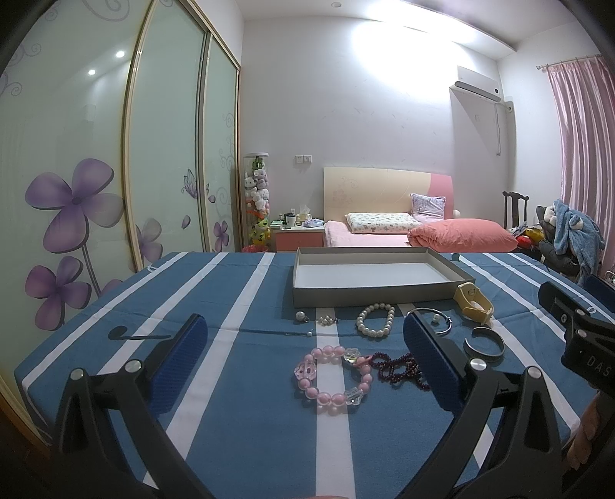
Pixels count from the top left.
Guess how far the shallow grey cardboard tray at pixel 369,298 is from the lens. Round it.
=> About 0.35 metres.
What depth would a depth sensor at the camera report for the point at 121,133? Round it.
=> About 0.65 metres.
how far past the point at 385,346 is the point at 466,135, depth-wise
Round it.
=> About 1.87 metres.
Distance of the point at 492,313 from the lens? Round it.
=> About 0.27 metres.
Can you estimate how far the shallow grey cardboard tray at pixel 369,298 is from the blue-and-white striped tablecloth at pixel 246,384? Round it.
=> About 0.22 metres.
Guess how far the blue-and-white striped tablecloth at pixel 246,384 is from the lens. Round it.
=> About 0.21 metres.
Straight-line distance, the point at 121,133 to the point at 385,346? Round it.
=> About 1.11 metres.
